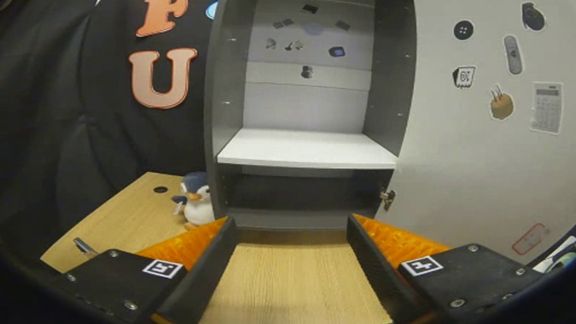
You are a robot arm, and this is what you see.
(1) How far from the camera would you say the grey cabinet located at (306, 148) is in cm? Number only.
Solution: 54.1
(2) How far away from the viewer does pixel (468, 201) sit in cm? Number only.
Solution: 22.3
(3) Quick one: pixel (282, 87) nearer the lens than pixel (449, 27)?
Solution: No
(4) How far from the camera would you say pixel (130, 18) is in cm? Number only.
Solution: 58.3
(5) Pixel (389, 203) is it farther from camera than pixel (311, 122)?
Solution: No
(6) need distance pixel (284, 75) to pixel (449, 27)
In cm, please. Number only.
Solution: 48.8
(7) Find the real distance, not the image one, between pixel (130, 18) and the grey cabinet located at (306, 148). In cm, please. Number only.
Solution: 90.3
